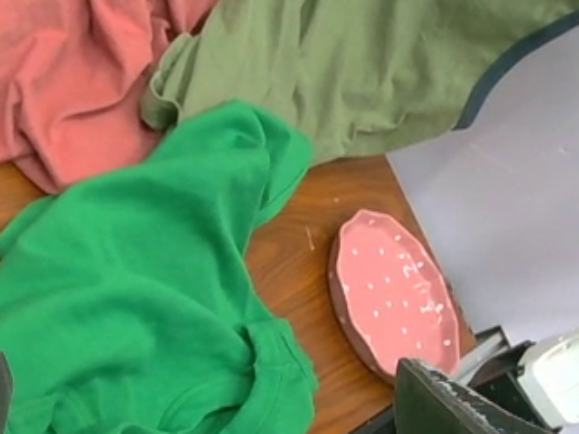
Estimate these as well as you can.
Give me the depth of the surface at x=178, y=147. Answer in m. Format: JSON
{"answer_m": 0.511}
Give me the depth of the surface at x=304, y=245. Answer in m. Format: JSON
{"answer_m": 0.680}
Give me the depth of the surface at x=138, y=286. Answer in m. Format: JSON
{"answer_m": 0.436}
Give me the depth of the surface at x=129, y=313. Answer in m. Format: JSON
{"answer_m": 0.438}
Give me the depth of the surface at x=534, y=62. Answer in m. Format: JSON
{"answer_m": 0.834}
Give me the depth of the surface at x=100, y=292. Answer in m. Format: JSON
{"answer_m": 0.410}
